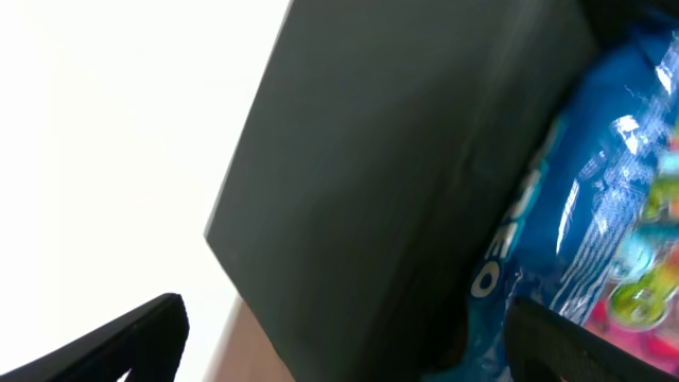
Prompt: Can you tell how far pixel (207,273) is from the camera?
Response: 36.9 cm

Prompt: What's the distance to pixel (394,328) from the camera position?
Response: 13.8 cm

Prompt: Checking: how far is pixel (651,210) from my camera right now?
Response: 12.9 cm

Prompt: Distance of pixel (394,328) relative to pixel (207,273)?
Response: 28.6 cm

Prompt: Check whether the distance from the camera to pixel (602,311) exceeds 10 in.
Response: No

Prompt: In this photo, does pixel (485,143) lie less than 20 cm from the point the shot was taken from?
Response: Yes

